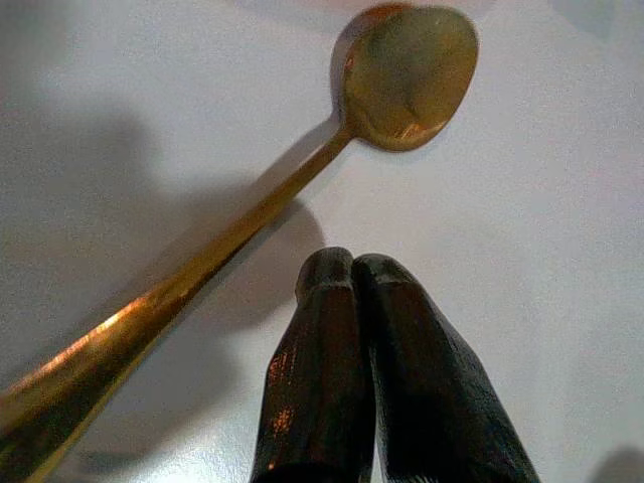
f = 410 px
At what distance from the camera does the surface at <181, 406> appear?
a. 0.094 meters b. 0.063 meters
a.
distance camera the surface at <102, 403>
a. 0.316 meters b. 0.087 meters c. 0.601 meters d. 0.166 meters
b.
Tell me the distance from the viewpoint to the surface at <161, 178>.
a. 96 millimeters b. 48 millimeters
a.
